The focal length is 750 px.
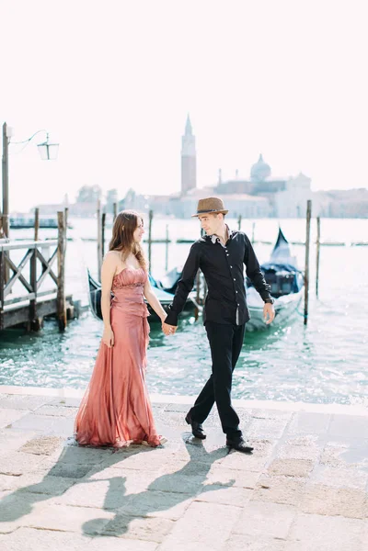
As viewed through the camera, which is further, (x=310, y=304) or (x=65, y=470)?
(x=310, y=304)

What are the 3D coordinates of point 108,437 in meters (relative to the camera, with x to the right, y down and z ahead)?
(-0.33, 0.70, 3.26)

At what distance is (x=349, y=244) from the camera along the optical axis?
54750 mm

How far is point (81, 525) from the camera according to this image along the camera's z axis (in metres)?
2.35

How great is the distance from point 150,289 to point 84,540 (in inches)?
55.7

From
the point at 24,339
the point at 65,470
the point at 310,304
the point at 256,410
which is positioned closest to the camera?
the point at 65,470

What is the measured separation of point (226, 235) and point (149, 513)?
1335 millimetres

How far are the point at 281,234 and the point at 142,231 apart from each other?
13248mm

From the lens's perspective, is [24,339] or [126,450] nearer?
[126,450]

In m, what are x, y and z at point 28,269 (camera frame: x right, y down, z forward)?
(-6.94, -0.27, 33.50)

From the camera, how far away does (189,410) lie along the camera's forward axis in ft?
12.4

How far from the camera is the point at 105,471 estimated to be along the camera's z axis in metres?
2.90

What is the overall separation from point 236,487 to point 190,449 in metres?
0.51

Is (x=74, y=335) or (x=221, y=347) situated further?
(x=74, y=335)

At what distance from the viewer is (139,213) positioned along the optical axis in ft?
10.7

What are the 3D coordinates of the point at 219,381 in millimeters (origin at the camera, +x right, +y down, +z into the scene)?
(154, 462, 3271)

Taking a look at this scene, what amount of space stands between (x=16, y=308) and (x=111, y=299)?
631cm

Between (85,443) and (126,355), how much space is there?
416mm

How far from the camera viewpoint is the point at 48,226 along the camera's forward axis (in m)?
61.0

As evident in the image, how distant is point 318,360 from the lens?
9422mm

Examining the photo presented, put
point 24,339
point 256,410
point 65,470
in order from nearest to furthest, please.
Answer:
point 65,470, point 256,410, point 24,339

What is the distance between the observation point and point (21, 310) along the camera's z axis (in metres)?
9.76

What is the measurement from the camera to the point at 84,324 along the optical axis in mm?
11477
